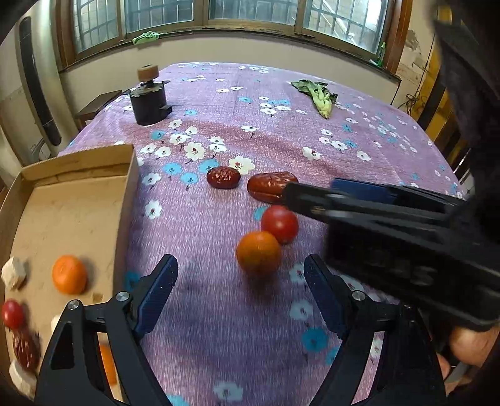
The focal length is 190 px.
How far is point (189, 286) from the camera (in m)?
0.130
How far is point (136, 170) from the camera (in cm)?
17.1
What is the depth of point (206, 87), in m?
0.351
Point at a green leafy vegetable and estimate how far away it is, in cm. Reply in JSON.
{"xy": [323, 99], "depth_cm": 31.1}
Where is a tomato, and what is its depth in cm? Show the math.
Position in the image: (278, 220)
Opposite edges: (264, 211), (296, 234)
Apparent size = sqrt((296 - 264)^2 + (234 - 211)^2) = 39 px
Physical size ≈ 3.1 cm
Depth = focal length * physical size / apparent size = 190 * 3.1 / 39 = 15.1 cm
